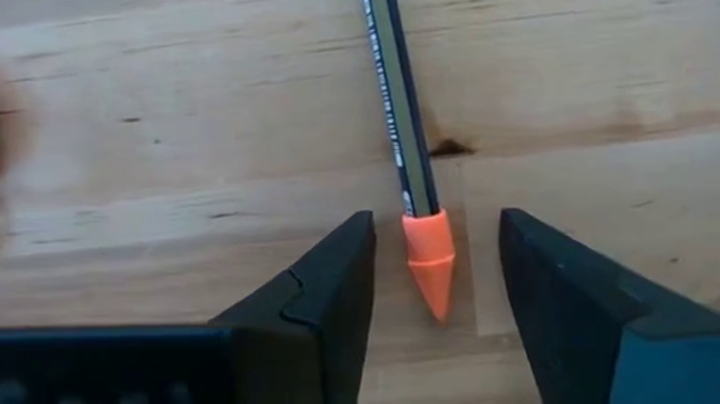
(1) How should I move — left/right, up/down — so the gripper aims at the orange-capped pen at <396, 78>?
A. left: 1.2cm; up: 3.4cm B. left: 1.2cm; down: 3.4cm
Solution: A
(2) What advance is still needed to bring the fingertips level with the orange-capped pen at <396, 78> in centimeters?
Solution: 0.9cm.
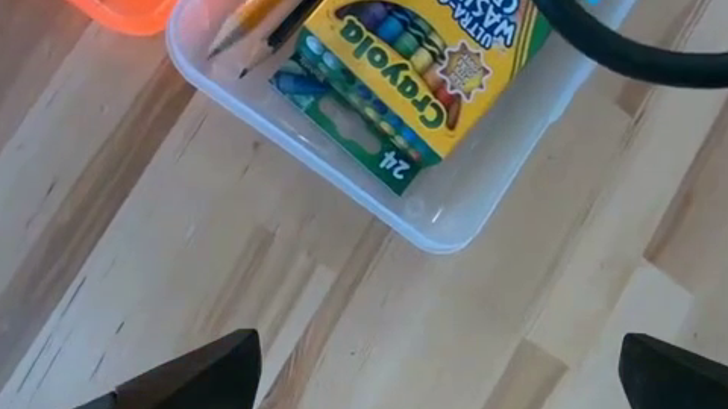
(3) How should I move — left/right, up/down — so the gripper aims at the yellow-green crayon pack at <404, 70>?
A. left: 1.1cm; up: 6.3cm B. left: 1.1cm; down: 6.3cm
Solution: A
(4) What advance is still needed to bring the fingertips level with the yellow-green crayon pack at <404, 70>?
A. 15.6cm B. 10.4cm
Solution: B
